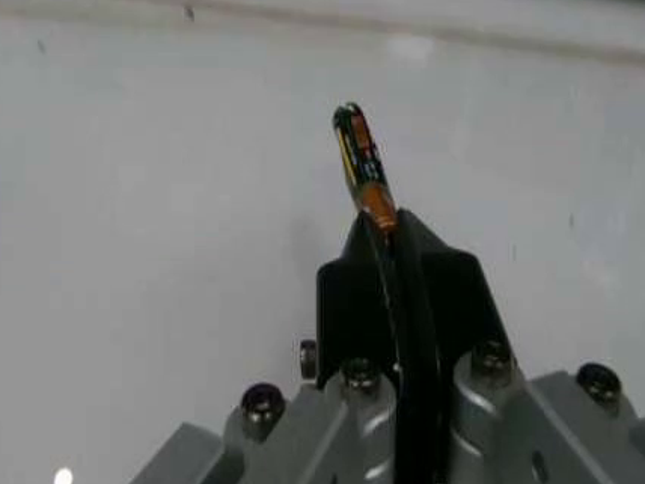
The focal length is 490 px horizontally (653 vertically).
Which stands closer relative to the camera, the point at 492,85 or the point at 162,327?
the point at 162,327

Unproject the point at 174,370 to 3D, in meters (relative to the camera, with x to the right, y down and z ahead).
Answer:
(-0.044, 0.029, 0.147)

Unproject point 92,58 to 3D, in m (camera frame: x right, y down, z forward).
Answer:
(-0.119, -0.072, 0.255)

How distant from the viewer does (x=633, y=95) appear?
230 millimetres

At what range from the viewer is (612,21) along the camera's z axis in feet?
0.90

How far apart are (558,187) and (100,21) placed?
0.821ft

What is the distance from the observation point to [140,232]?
181mm

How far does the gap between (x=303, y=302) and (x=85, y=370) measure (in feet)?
0.22

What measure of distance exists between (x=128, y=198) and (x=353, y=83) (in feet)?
0.37

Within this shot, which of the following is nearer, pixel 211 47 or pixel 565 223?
pixel 565 223

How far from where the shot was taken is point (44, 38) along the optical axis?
0.882 ft

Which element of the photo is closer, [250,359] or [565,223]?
[250,359]

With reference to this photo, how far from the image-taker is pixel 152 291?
0.541ft

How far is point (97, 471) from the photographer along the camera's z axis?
130 mm

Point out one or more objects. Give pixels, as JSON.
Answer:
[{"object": "small thin wrapper", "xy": [365, 169]}]

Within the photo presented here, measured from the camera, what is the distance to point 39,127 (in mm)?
221

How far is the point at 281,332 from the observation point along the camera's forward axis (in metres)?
0.15

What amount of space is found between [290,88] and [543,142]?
4.62 inches
